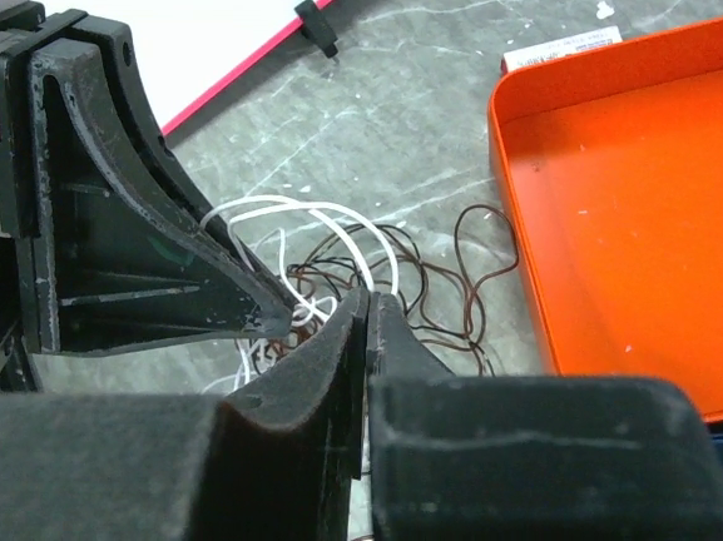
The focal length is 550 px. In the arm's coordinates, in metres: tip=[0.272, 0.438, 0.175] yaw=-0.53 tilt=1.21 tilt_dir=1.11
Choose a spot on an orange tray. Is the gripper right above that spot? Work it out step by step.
Orange tray: pixel (702, 147)
Spot straight below the gripper: (437, 365)
Offset right in the image ~ 0.154 m
Offset up in the image ~ 0.117 m
Image right, in the arm's axes = (cos(yaw), sin(yaw)) = (cos(-0.53), sin(-0.53)) = (0.863, -0.506)
Image up, in the arm's axes = (-sin(yaw), cos(yaw)) = (0.506, 0.863)
Move = offset right * image right + offset up * image up = 0.154 * (0.863, -0.506) + 0.117 * (0.506, 0.863) = (0.192, 0.023) m
Goal = tip + move = (0.272, 0.438) + (0.192, 0.023) = (0.464, 0.461) m
Distance to move = sqrt(0.192**2 + 0.023**2) = 0.193 m
Lined up (within 0.02 m)? 0.193 >= 0.02, so no
